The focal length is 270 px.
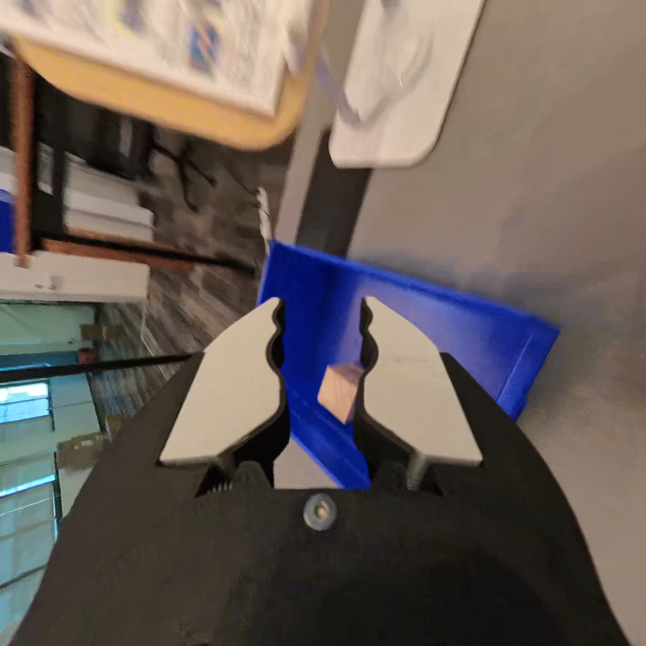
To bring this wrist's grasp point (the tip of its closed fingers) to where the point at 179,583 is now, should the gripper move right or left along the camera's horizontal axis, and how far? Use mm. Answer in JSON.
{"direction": "left", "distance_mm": 22}

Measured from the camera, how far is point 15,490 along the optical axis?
4139mm

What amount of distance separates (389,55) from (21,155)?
1285 mm

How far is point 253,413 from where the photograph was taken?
0.071 meters

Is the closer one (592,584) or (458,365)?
(592,584)

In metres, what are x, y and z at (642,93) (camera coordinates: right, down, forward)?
(0.235, -0.169, 0.199)

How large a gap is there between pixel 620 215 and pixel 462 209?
118mm

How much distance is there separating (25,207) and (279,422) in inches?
57.19

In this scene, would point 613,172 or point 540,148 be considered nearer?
point 613,172

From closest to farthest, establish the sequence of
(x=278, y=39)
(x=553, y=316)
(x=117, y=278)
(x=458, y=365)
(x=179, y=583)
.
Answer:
1. (x=179, y=583)
2. (x=458, y=365)
3. (x=278, y=39)
4. (x=553, y=316)
5. (x=117, y=278)

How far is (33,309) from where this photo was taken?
453.0 cm

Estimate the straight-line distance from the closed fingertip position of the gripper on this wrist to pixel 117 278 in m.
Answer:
4.091

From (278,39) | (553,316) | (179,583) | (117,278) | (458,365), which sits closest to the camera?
(179,583)

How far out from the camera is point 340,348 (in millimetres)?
396

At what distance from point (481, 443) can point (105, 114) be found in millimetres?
3007

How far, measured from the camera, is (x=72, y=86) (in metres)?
0.221

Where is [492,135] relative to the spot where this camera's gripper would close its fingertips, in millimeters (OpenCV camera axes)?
(166, -173, 123)

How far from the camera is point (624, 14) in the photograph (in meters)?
0.205

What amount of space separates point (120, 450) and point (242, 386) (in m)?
0.030

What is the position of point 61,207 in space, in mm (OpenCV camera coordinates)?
(-1030, -456, 1069)

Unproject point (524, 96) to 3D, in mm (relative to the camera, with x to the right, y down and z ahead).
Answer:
(184, -207, 248)

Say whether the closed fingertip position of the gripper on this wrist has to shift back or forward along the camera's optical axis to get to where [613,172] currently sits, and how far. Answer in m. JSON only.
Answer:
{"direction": "forward", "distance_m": 0.067}

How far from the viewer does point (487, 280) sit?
0.269 metres

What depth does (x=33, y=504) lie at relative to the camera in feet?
13.624

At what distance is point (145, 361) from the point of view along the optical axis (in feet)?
4.760

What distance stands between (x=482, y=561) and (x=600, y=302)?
0.265m

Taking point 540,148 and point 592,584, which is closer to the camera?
point 592,584
